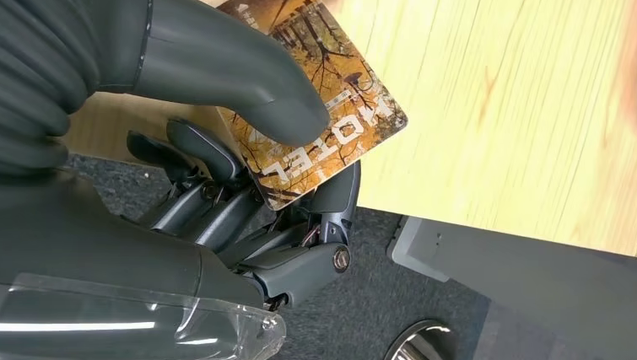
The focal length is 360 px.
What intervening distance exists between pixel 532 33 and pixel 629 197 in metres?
0.221

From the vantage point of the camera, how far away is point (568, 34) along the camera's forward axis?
10.52 inches

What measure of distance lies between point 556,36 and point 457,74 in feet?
0.335

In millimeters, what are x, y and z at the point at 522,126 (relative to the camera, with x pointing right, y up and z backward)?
(147, 38, -261)

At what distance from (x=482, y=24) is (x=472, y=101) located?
4.8 cm

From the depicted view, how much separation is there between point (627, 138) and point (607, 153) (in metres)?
0.034

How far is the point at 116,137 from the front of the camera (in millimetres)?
152

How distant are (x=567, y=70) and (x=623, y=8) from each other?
85 mm

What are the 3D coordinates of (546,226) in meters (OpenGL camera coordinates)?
(0.185, -0.038, -0.296)

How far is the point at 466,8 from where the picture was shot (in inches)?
8.56

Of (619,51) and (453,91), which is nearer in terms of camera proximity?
(453,91)

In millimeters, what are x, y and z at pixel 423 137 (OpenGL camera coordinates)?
(63, 26, -219)

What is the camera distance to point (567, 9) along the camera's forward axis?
0.859 ft

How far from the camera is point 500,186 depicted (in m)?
0.261

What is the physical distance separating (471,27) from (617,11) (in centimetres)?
16.9

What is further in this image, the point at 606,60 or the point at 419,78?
the point at 606,60

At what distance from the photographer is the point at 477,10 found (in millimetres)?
222

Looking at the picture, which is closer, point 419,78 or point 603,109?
point 419,78

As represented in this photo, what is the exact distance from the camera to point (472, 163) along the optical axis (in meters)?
0.243

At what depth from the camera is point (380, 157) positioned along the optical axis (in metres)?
0.206

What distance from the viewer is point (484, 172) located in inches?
9.86
